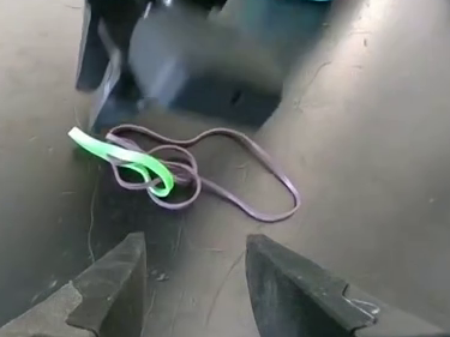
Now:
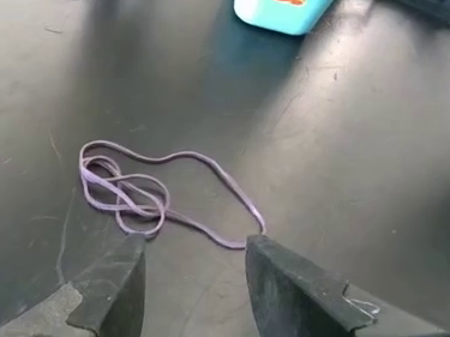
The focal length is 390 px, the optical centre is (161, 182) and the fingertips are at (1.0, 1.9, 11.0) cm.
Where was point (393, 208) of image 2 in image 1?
[428, 179]
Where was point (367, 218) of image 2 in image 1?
[401, 192]
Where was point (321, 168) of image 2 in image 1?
[353, 139]
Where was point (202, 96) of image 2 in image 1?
[228, 68]
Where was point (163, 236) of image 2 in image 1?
[196, 208]
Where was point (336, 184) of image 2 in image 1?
[369, 156]
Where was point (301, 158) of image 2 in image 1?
[332, 129]
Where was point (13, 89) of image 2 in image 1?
[36, 67]
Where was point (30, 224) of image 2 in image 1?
[59, 200]
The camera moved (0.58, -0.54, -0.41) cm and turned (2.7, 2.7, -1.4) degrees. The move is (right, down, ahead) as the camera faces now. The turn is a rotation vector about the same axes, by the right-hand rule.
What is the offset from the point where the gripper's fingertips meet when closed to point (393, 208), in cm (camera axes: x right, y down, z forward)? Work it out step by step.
In image 1: (428, 179)
Lens distortion: small, but there's too little parallax to triangulate reliably
Estimated depth ≈ 29.5 cm
Right of the camera ≈ 17.7 cm
Down from the camera ≈ 1.9 cm
Offset = (right, down, depth) - fingertips = (17.7, 1.9, 29.5) - (1.0, 1.9, 11.0) = (16.7, 0.0, 18.5) cm
Between the fingers? no
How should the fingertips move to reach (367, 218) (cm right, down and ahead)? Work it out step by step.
In image 1: (401, 192)
Lens distortion: small
With the camera's turn undone = (401, 192) rotated by (-2.7, -2.7, 1.4) degrees = (376, 215)
Disparity in x = 376 - 367 = 9 px, too small to triangulate
Estimated depth ≈ 28.4 cm
Right of the camera = (x - centre x) × depth / focal length = (367 - 161) × 28.4 / 390 = 15.0 cm
Down from the camera = (y - centre y) × depth / focal length = (218 - 182) × 28.4 / 390 = 2.6 cm
Offset = (right, down, depth) - fingertips = (15.0, 2.6, 28.4) - (1.0, 1.9, 11.0) = (14.0, 0.7, 17.4) cm
Between the fingers? no
